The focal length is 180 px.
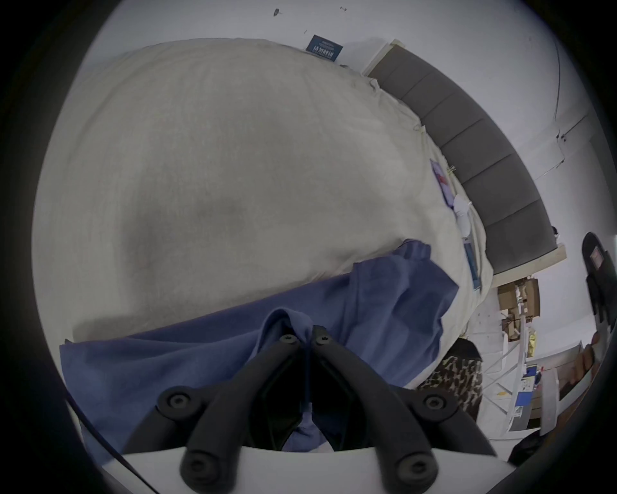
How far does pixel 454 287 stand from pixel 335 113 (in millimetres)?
361

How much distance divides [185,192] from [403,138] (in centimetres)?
52.8

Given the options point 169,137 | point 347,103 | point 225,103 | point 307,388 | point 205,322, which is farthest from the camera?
point 347,103

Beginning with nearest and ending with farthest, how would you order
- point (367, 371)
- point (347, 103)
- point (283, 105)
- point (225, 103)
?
point (367, 371) < point (225, 103) < point (283, 105) < point (347, 103)

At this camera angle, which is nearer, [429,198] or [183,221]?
[183,221]

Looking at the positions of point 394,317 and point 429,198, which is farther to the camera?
point 429,198

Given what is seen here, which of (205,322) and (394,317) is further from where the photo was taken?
(394,317)

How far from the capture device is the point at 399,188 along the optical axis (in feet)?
0.965

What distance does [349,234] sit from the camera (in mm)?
202

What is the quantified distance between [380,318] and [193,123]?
288 millimetres

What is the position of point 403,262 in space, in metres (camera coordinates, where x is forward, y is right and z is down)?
(0.173, 0.098, 0.016)

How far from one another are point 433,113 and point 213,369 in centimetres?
89.2

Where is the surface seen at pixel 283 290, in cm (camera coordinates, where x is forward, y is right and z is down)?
(15.0, -2.2, 3.7)

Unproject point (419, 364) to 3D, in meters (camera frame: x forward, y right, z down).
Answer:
(0.157, 0.128, 0.136)

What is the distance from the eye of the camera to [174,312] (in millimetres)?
105

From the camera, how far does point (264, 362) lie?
6.7 cm

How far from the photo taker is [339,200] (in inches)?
8.41

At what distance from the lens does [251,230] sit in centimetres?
15.4

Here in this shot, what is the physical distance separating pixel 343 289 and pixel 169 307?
0.464 ft

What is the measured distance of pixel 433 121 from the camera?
1.565 feet

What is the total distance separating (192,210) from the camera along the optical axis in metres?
0.134

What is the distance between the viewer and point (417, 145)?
1.447 ft

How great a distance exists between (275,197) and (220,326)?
127 mm
